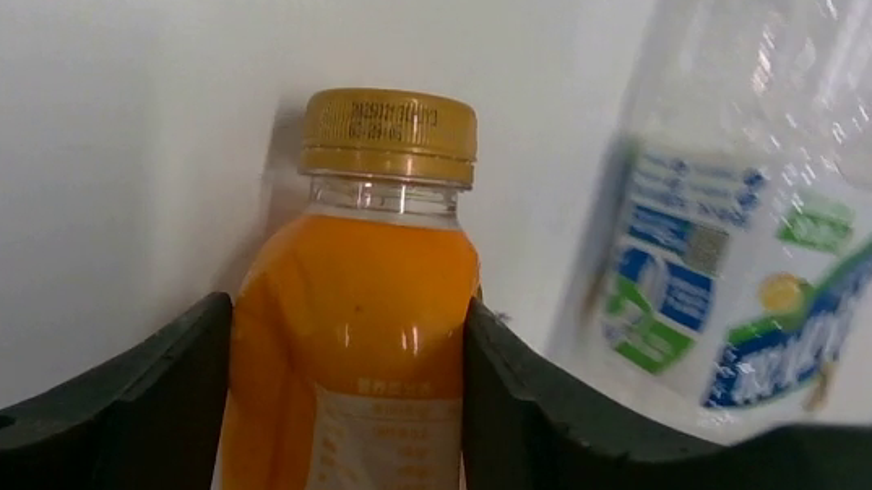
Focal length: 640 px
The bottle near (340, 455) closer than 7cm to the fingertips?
yep
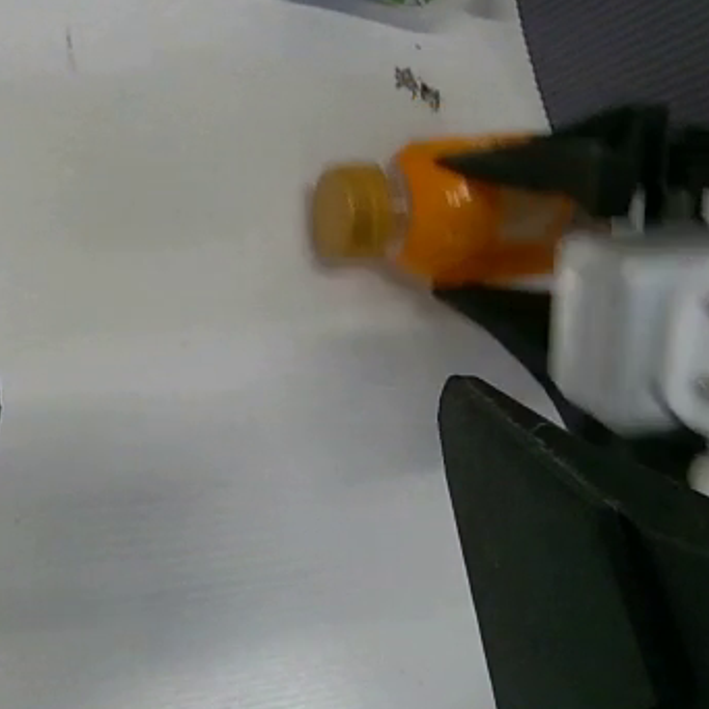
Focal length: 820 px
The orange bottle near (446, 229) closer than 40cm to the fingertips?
yep
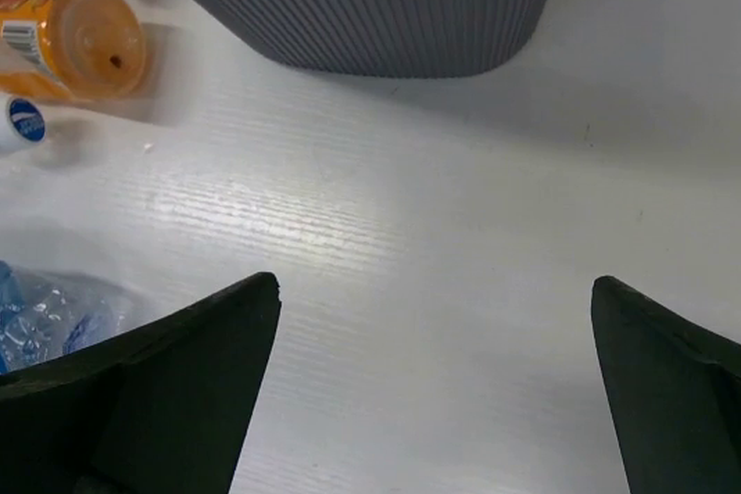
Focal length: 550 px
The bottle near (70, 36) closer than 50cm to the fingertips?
yep
